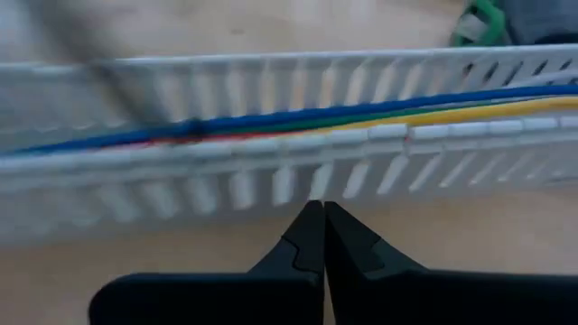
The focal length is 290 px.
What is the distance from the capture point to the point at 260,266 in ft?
0.20

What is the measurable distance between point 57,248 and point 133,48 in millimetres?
143

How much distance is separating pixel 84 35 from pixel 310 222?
0.739ft

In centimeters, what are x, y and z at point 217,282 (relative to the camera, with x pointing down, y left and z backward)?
(1.5, 0.9, -3.6)

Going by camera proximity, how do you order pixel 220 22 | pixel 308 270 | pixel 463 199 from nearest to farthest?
pixel 308 270 < pixel 463 199 < pixel 220 22

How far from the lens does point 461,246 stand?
131mm

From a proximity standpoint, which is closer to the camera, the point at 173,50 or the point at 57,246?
the point at 57,246

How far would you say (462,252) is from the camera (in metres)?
0.13

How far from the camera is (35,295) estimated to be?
0.362 ft

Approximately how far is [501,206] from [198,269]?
0.478 feet

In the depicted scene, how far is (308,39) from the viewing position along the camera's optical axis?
22.3 cm

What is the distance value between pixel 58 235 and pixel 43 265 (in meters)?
0.01

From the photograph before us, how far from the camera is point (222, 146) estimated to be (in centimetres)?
9.6

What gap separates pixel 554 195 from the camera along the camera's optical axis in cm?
15.1

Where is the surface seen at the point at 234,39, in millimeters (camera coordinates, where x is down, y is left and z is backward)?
(-91, 40, -218)

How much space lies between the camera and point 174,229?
0.423 ft

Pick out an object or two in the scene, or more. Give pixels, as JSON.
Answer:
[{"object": "cables", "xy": [362, 119]}, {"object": "channel", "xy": [270, 171]}]

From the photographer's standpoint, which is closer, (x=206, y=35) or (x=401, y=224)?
(x=401, y=224)
